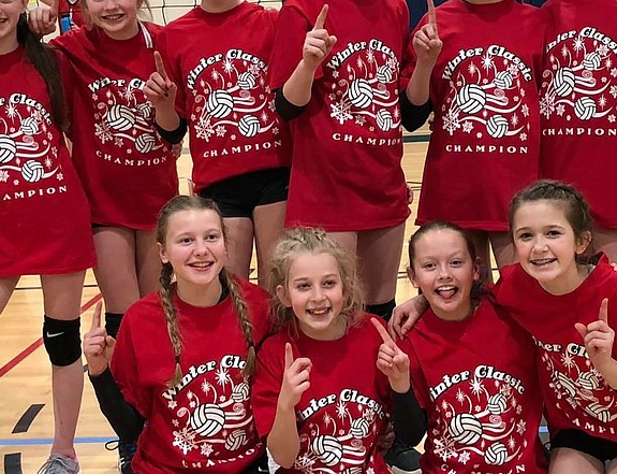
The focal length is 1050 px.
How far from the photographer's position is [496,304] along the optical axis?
2656 mm

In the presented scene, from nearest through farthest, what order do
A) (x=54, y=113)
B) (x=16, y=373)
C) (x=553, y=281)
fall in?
(x=553, y=281)
(x=54, y=113)
(x=16, y=373)

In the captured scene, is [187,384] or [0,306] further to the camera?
[0,306]

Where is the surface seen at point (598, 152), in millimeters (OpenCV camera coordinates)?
(765, -223, 2722)

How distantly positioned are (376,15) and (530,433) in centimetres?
119

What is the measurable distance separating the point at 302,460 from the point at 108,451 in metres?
1.21

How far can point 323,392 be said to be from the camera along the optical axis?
8.50 feet

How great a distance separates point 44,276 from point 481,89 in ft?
4.50

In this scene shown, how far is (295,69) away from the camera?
2.76 metres

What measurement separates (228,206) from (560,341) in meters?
1.03

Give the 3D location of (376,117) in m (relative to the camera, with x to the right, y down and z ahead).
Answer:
(0.19, -0.33, 2.85)

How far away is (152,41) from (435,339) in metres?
1.24

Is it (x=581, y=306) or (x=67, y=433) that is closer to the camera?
(x=581, y=306)

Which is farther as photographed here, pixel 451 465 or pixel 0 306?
pixel 0 306

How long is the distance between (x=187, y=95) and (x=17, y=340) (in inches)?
94.3

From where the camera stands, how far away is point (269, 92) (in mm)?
2957

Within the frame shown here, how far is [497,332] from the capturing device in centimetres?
262

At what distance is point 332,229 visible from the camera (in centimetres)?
287

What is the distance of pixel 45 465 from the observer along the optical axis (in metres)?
3.33

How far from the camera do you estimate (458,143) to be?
281 centimetres

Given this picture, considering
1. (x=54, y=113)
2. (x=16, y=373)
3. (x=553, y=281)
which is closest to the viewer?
(x=553, y=281)

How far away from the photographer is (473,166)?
280 cm

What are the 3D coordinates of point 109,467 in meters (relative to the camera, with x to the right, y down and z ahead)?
(-0.65, 0.75, 3.51)
